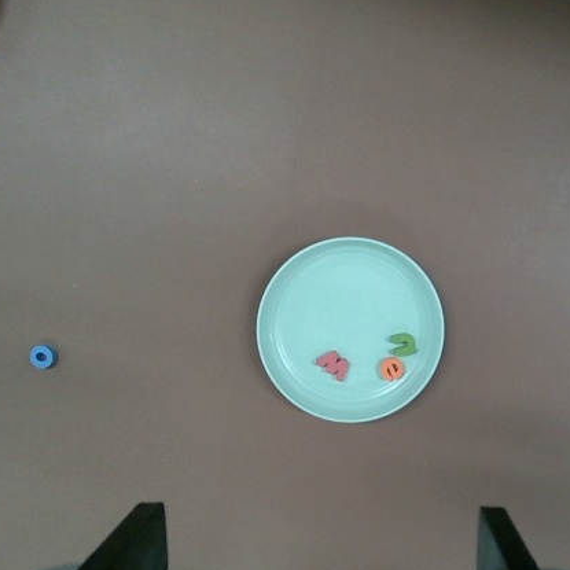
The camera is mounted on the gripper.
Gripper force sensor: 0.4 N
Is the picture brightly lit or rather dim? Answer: The picture is rather dim, with soft, muted lighting.
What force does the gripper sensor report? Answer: 0.4 N
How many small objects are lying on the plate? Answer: There are three small objects on the plate.
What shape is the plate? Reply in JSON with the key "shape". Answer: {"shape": "round"}
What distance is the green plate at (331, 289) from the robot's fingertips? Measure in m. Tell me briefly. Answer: It measures 0.422 meters.
